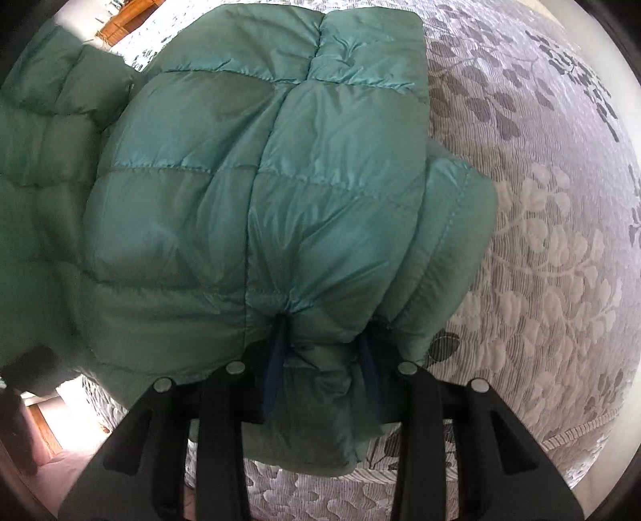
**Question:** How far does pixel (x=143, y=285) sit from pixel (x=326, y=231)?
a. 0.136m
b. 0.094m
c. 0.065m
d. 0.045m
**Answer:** b

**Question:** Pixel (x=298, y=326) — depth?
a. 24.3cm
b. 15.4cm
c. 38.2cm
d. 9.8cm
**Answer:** d

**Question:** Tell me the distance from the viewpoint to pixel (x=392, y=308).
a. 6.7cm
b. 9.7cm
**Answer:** b

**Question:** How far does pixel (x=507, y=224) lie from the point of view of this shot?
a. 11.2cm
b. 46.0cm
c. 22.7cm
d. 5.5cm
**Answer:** a

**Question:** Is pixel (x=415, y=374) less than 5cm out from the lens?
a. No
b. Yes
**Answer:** a

